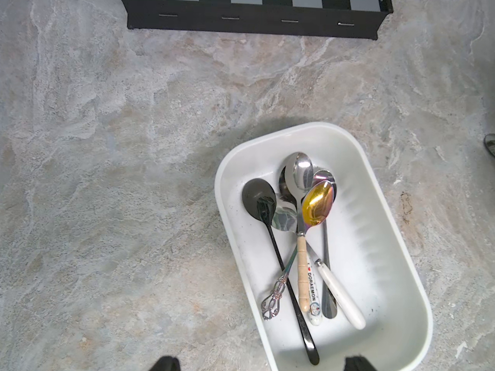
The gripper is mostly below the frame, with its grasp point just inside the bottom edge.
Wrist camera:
Q: Along the gripper's forward direction, how far do the fingertips have left to the spoon located at x=257, y=193 (inches)?
A: 8.9 inches
Q: How far should the hand move laterally to line up with the spoon located at x=257, y=193 (inches)?
A: Left: 0.2 inches
